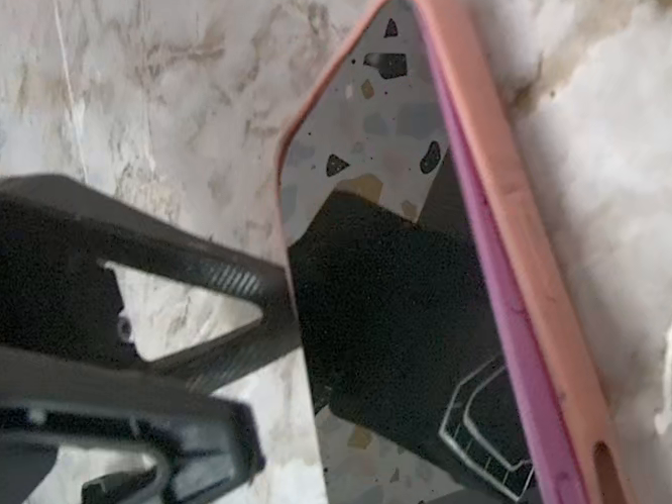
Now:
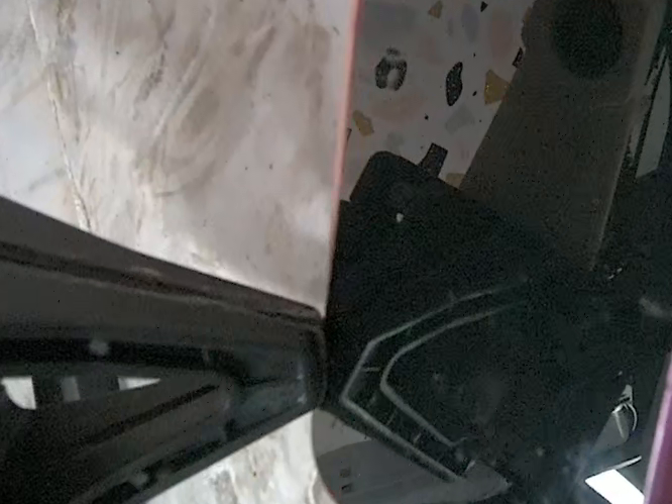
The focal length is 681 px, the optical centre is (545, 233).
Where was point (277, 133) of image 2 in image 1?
[263, 404]
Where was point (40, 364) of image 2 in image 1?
moved
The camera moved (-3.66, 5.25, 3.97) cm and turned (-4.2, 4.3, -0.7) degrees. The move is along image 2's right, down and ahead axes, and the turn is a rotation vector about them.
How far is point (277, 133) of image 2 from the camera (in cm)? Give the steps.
Same point in image 1: (263, 404)
Lens distortion: small, but non-square pixels can throw off triangulation
Depth by eye ~ 15.6 cm
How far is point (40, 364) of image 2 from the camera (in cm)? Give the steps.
Same point in image 1: it moved, so can't triangulate
Depth by eye ~ 9.6 cm
